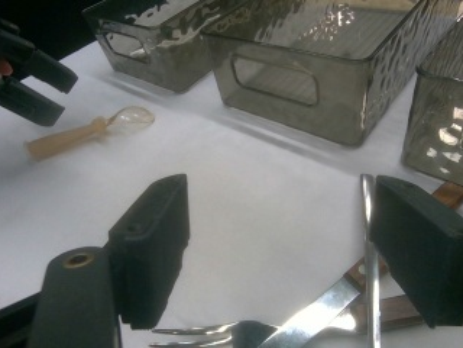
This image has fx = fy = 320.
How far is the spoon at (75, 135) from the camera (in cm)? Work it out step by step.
Physical size ≈ 12.5 cm
Edges: (27, 151), (150, 112)
Size in pixels = sqrt((150 - 27)^2 + (151 - 112)^2) = 129 px
Depth = focal length * physical size / size in pixels = 320 * 12.5 / 129 = 31.0 cm
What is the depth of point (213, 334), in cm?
17.4
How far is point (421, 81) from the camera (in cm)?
17.9
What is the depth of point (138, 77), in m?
0.39
